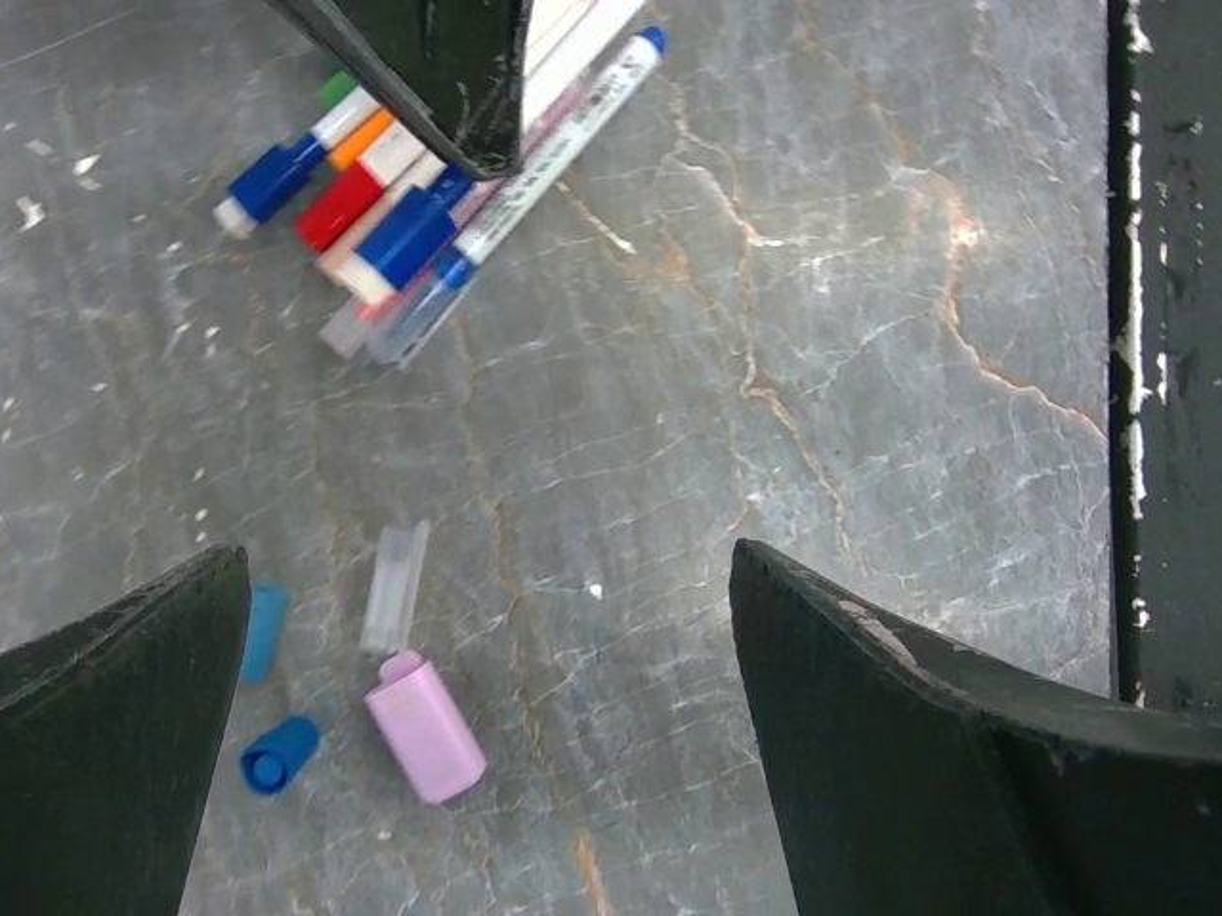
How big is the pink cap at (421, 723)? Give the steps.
Actual span ≈ 4.6 cm
Endpoints: (386, 662), (460, 791)
Span in pixels = √((460 − 386)² + (791 − 662)²) = 149 px
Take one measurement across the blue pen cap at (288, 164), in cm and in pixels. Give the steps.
Actual span ≈ 3.1 cm
Endpoints: (243, 207), (315, 141)
Span in pixels = √((315 − 243)² + (207 − 141)²) = 98 px
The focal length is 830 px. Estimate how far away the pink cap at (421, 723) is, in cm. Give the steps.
Depth = focal length × actual span / span in pixels = 830 × 4.6 / 149 = 25.6 cm
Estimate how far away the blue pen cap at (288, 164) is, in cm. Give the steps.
Depth = focal length × actual span / span in pixels = 830 × 3.1 / 98 = 26.3 cm
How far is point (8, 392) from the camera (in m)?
0.28
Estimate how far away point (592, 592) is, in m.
0.27
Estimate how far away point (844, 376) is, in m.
0.26
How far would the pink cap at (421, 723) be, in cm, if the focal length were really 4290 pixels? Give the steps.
Depth = focal length × actual span / span in pixels = 4290 × 4.6 / 149 = 132.4 cm
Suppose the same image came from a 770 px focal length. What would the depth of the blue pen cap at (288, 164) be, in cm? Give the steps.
Depth = focal length × actual span / span in pixels = 770 × 3.1 / 98 = 24.4 cm
